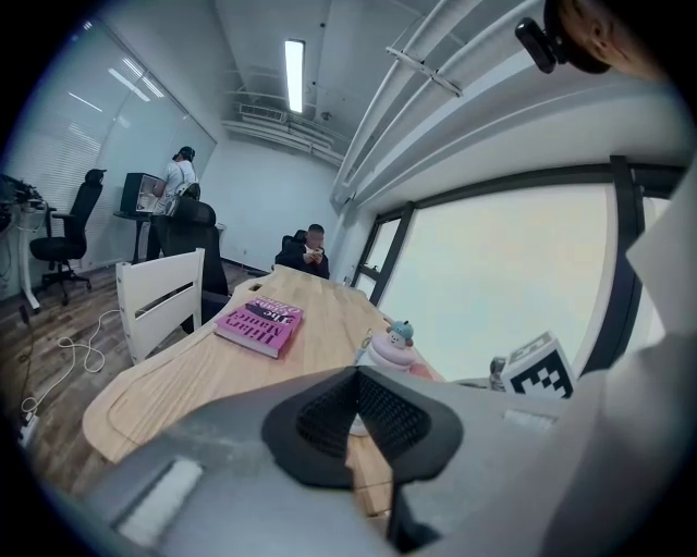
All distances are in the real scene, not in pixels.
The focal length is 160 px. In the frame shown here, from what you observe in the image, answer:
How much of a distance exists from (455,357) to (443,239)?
0.828 meters

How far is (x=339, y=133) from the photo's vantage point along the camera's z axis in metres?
2.453

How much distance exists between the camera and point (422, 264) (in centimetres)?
129.9

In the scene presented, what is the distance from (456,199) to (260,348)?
1.472m

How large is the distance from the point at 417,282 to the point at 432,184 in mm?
797

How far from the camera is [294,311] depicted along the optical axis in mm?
516

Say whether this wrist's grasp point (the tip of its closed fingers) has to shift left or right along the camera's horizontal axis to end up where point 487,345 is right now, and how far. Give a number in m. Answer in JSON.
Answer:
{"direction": "right", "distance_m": 0.666}

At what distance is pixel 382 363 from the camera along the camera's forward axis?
0.195 metres

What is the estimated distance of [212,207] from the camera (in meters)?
2.640

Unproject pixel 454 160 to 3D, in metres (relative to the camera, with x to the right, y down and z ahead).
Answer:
(0.614, -0.714, 0.750)

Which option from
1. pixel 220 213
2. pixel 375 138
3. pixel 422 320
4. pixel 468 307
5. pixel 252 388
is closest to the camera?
pixel 252 388

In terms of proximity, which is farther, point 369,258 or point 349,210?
point 349,210

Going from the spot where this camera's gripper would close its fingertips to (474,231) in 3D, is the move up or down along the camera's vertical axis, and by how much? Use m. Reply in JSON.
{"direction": "up", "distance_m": 0.369}

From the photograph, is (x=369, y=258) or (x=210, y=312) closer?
(x=210, y=312)

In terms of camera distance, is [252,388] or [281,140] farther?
[281,140]

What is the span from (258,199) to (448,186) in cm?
329.9

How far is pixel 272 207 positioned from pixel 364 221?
1952mm

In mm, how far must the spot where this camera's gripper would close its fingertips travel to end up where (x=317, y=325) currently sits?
458

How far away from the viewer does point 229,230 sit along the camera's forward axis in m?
2.847

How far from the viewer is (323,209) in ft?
10.539

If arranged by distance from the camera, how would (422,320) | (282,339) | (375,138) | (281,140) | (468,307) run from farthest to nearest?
(281,140) > (375,138) > (422,320) > (468,307) > (282,339)

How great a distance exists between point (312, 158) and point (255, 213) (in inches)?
64.62

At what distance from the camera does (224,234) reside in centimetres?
284.3

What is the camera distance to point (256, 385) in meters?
0.233

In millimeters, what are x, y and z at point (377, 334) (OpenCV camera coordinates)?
(38, 79, 231)

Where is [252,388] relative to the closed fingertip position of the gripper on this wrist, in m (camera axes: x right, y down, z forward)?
(-0.174, 0.129, 0.112)

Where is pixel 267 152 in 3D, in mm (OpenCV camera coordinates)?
(-1725, -2645, 2675)
